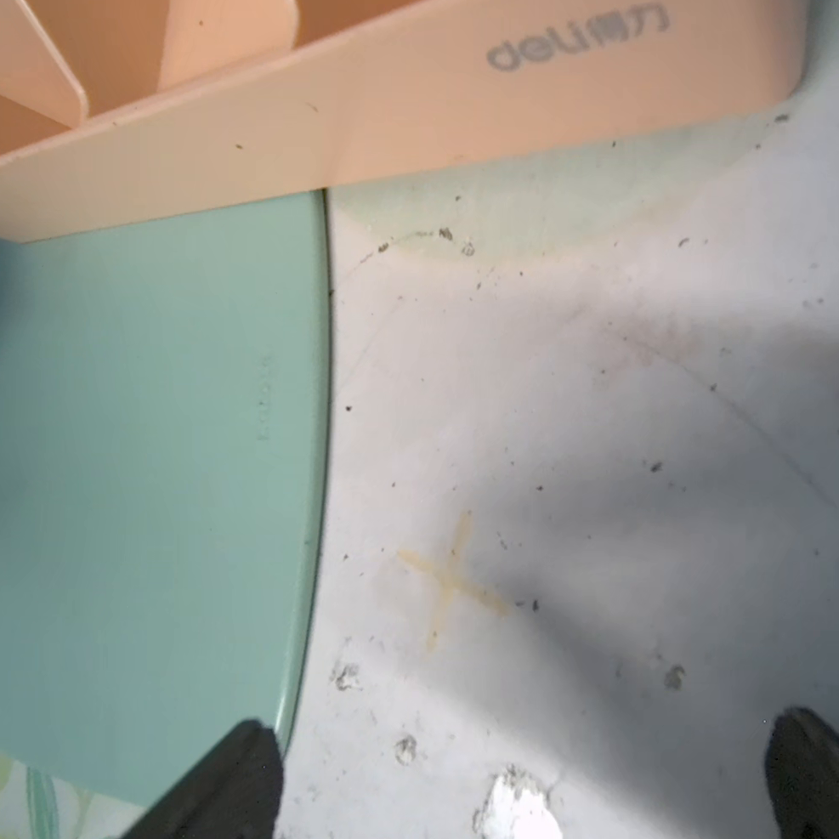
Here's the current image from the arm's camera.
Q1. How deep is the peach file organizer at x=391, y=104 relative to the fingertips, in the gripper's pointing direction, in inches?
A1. 2.5 in

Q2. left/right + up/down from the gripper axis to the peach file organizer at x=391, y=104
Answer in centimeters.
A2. 2.3 cm to the left / 8.6 cm up

